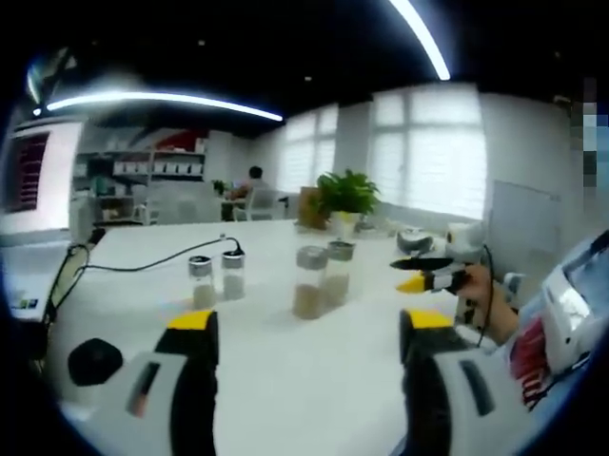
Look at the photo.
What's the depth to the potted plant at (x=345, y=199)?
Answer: 104.0cm
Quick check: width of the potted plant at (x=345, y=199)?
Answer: 33.2cm
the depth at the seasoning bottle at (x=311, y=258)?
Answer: 30.7cm
